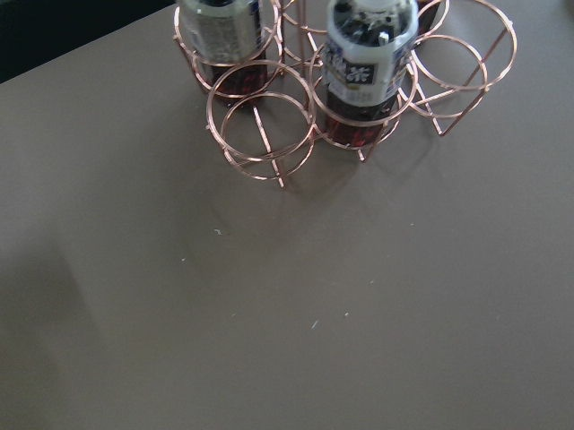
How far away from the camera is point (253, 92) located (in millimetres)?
433

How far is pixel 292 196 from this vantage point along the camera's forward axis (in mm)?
437

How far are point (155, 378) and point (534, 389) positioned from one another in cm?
36.9

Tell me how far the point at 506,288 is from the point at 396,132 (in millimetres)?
194

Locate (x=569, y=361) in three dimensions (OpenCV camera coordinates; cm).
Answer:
(27.6, 14.1, 40.5)

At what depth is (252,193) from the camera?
1.438 feet

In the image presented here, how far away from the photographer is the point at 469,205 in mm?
432

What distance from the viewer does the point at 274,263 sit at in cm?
42.6

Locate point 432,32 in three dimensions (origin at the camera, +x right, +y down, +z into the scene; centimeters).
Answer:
(16.1, -20.5, 46.2)

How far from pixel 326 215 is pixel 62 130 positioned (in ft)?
0.98

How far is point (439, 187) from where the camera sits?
0.44 metres

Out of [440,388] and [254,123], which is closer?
[440,388]

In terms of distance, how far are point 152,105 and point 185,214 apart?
12.8 centimetres

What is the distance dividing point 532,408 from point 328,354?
0.660 feet

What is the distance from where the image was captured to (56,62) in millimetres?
466

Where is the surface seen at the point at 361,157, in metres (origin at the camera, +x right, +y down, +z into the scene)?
(0.078, -0.064, 0.440)

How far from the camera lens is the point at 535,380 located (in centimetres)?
40.3

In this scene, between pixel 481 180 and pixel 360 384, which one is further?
pixel 481 180

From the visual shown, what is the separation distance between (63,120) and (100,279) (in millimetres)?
180

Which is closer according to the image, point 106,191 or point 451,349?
point 451,349

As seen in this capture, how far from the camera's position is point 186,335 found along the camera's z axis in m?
0.42
